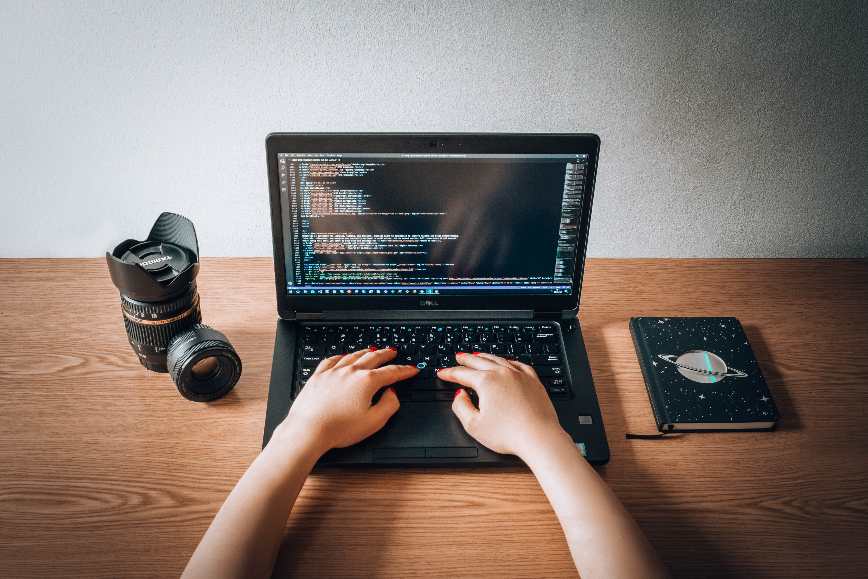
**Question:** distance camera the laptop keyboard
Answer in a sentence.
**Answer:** From the lens, the laptop keyboard is about 616 mm away.

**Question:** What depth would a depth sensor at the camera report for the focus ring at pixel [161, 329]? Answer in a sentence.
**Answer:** The focus ring at pixel [161, 329] appears at a camera distance of 569 mm.

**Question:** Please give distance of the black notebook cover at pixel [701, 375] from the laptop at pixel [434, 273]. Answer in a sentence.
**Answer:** The actual distance between the black notebook cover at pixel [701, 375] and the laptop at pixel [434, 273] is close to 300 mm.

